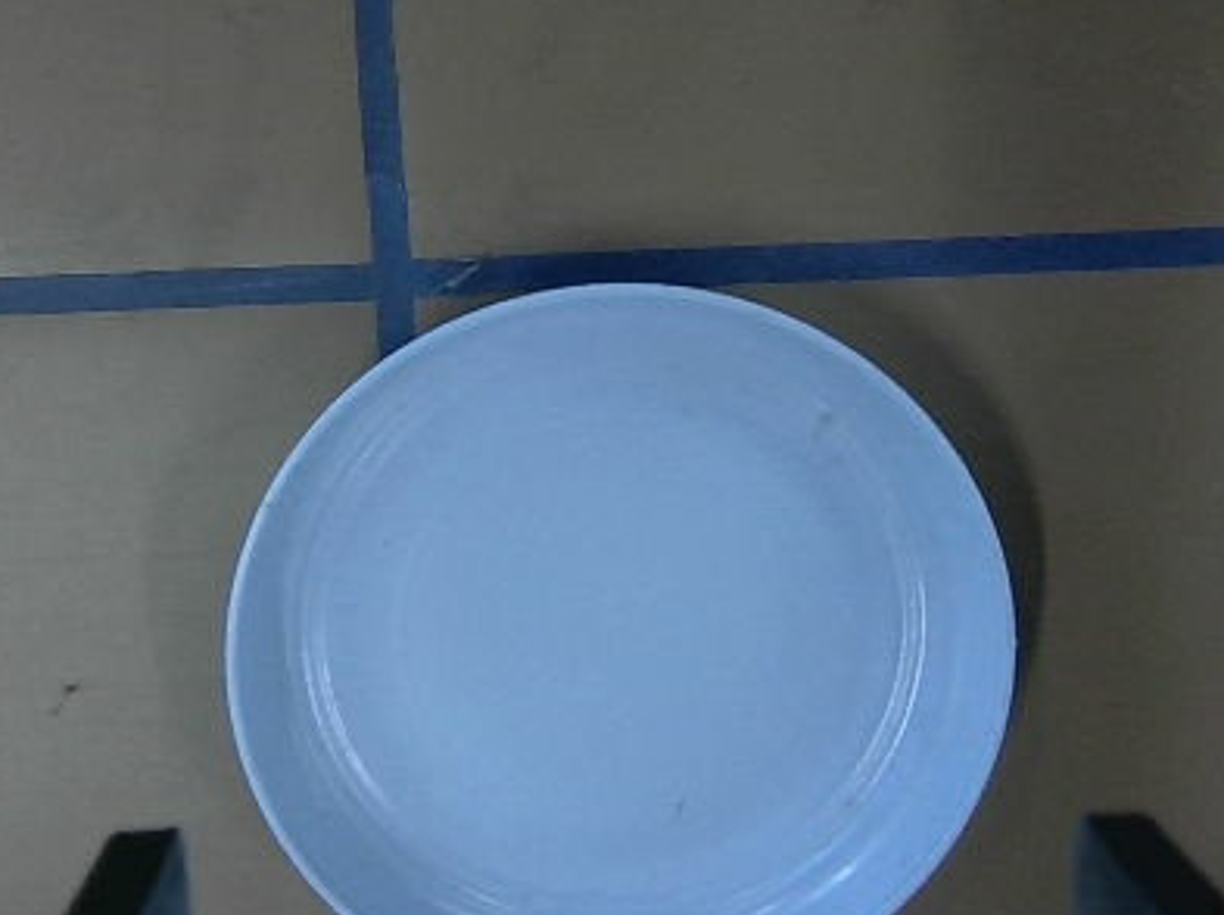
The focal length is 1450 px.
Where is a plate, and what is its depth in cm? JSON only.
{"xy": [621, 636], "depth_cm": 38.9}
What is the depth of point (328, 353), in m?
0.379
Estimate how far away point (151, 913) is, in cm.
13.0
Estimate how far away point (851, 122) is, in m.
0.365
